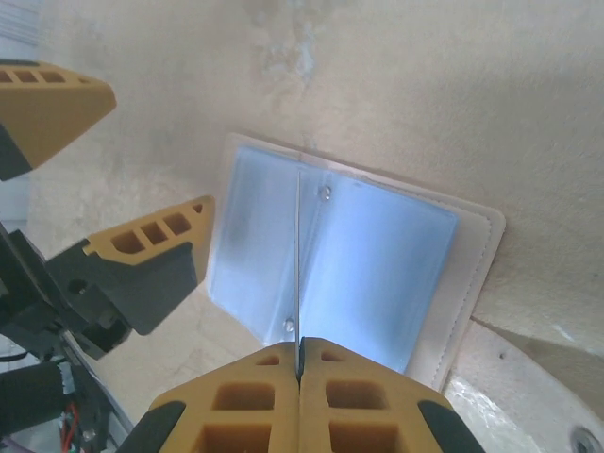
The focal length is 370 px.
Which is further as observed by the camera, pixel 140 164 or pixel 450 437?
pixel 140 164

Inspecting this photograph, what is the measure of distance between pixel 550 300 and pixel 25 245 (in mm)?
213

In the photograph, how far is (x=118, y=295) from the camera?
0.136 meters

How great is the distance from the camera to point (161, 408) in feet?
0.202

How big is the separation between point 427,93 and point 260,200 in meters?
0.104

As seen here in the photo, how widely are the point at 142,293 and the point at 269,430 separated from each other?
0.342ft

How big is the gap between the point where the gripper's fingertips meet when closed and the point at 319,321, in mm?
89

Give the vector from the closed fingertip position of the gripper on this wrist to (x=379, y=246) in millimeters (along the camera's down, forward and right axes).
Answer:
(-24, 65, 33)

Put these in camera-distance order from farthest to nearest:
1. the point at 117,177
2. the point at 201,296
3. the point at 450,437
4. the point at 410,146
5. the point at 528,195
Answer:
the point at 117,177 > the point at 201,296 > the point at 410,146 > the point at 528,195 > the point at 450,437

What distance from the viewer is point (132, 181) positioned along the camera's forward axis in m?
0.329

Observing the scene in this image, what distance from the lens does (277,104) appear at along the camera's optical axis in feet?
0.677

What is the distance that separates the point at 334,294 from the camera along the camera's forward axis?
17.5 cm

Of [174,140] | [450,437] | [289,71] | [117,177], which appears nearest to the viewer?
[450,437]

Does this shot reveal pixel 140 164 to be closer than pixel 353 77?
No

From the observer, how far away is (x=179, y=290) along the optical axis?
16.7 centimetres

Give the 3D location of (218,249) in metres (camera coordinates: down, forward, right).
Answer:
(0.016, 0.238, -0.052)

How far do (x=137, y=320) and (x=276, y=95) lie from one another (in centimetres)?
13.5

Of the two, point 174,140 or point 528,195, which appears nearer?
point 528,195

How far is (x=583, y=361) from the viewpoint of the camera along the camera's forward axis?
0.116 meters

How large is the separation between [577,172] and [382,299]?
0.083 m

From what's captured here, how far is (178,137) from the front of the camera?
0.906ft

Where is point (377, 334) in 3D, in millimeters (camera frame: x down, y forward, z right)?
(48, 160, 34)

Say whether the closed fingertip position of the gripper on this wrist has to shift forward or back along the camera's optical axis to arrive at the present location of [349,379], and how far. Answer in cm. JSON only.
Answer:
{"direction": "back", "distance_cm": 2.2}

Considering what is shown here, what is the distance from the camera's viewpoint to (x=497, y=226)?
0.131 m

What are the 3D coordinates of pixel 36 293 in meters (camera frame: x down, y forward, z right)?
(0.027, 0.145, -0.103)

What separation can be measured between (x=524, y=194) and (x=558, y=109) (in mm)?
29

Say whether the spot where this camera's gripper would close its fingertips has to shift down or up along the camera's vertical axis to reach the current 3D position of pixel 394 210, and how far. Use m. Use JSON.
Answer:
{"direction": "up", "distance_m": 0.039}
